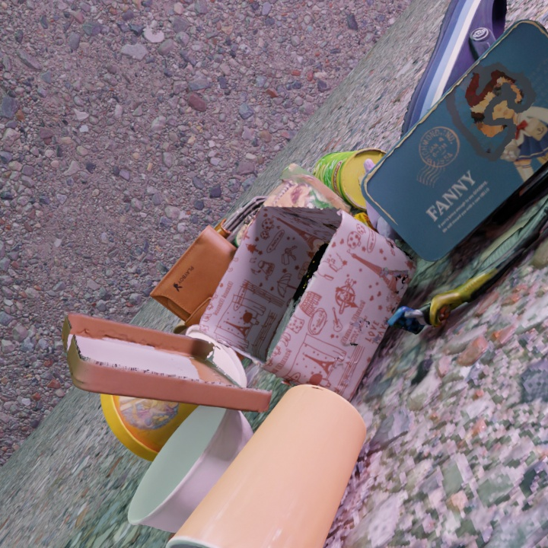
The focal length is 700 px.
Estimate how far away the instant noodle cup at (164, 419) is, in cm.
75.2
